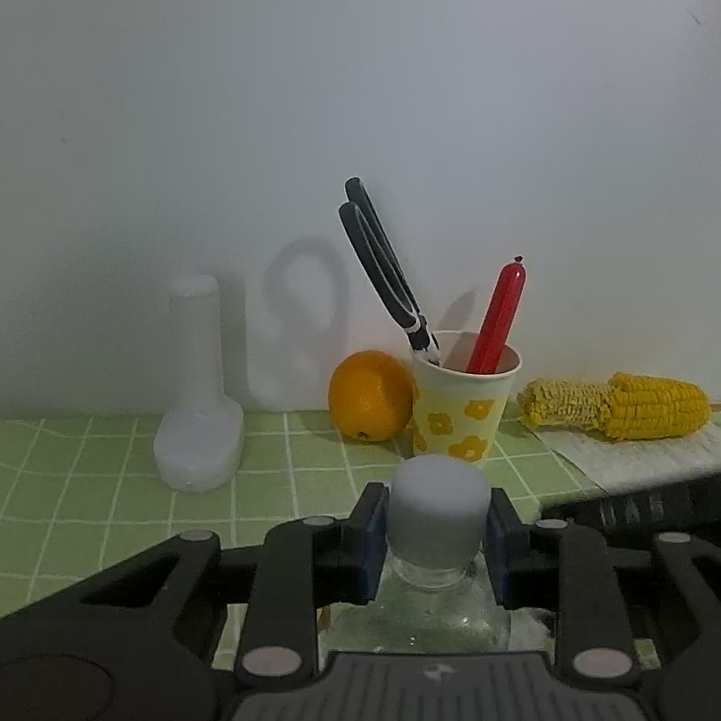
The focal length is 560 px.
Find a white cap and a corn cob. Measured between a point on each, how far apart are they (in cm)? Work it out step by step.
White cap: at (439, 500), depth ≈ 12.6 cm
Corn cob: at (626, 409), depth ≈ 41.4 cm
Gap across the image ≈ 14.2 cm
Depth gap = 41.4 - 12.6 = 28.8 cm
Straight-line distance = √(gap across the image² + depth gap²) = √(14.2² + 28.8²) = 32.1 cm
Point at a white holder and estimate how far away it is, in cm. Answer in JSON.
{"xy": [197, 443], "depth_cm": 32.0}
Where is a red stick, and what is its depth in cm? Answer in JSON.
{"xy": [485, 358], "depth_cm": 36.8}
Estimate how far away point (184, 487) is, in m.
0.31
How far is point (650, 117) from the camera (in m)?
0.39
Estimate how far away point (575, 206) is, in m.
0.41
